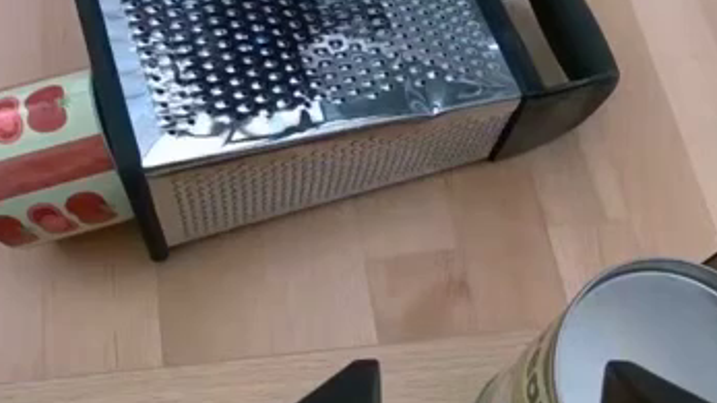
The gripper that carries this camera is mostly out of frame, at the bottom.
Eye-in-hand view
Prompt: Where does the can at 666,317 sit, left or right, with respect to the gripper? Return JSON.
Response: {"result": "right"}

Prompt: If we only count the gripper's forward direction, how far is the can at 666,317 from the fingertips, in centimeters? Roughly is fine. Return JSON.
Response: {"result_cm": 6}

